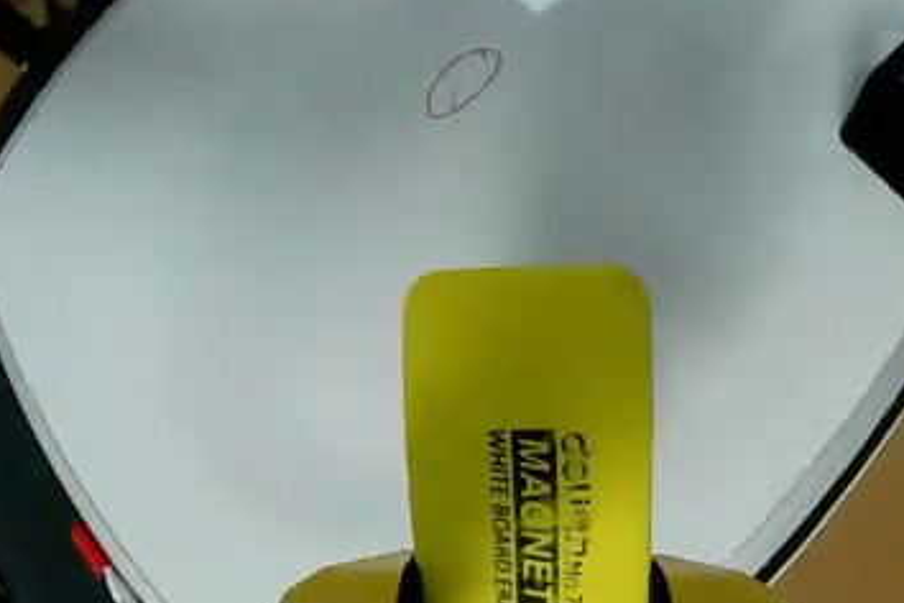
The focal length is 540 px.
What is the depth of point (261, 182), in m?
0.254
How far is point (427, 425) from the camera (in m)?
0.093
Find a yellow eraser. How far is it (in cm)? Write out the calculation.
Pixel: (524, 361)
Edges: (411, 514), (649, 506)
Size in pixels = √((649 − 411)² + (514 − 506)²) = 238 px
Physical size ≈ 4.3 cm
Distance = focal length × physical size ÷ size in pixels = 540 × 4.3 ÷ 238 = 9.8 cm
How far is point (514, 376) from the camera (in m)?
0.094
